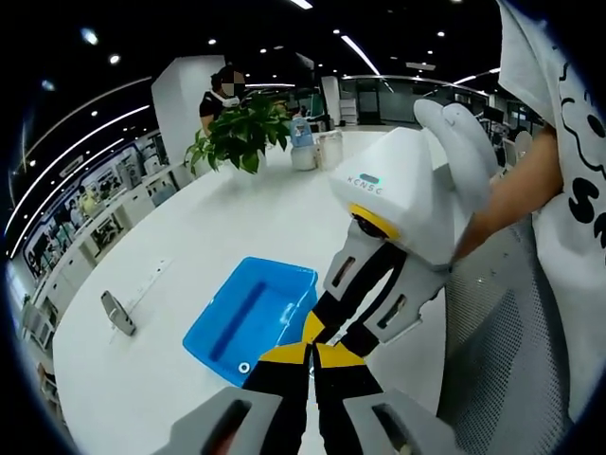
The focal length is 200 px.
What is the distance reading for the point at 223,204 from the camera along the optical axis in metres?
0.597

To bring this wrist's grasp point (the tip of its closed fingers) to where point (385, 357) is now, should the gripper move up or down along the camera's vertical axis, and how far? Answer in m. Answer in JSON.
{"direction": "down", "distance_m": 0.077}

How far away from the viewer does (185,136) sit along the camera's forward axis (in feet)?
6.643

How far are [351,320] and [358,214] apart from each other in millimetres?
199

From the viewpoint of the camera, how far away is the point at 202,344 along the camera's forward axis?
20.9 cm

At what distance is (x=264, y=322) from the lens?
0.259 meters

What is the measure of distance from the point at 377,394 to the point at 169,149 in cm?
339.7

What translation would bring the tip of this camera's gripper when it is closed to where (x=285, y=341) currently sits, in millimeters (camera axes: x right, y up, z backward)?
(-35, -49, -86)

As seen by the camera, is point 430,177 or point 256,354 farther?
point 256,354

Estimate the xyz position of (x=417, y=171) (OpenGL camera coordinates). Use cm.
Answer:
(4.1, 2.9, -6.8)

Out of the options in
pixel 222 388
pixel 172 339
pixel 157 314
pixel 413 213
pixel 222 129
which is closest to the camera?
pixel 413 213

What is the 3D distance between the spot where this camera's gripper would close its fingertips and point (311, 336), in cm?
4.0

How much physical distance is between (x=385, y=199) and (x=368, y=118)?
5472 millimetres

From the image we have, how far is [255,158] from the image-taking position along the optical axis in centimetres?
56.2

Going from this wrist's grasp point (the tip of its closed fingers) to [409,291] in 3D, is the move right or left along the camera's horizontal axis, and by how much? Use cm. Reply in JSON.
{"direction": "right", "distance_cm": 5.7}

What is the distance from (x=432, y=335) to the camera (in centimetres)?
20.7

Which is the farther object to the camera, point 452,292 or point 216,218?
point 216,218

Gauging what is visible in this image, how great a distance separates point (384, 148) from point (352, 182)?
2.2 cm

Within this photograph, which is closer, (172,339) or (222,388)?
(222,388)

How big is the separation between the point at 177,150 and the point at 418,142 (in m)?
3.196

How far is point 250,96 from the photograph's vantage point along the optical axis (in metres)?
0.496

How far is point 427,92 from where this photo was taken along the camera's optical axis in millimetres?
3484

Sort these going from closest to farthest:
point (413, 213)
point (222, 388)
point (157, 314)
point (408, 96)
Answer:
point (413, 213)
point (222, 388)
point (157, 314)
point (408, 96)

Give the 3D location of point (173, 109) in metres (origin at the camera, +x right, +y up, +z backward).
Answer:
(-1.894, 1.819, -1.732)

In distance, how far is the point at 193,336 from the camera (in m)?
0.199

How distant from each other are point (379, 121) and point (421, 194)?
5.539m

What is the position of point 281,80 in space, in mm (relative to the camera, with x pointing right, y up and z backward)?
(-792, 4029, -3646)
